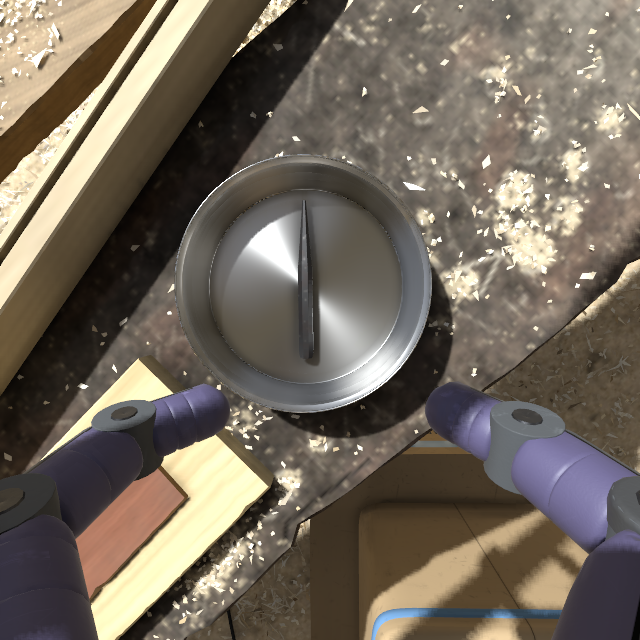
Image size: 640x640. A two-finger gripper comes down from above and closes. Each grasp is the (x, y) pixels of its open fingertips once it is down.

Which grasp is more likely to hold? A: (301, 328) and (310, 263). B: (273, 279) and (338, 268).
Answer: B

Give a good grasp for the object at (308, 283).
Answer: [[283, 279], [329, 278]]

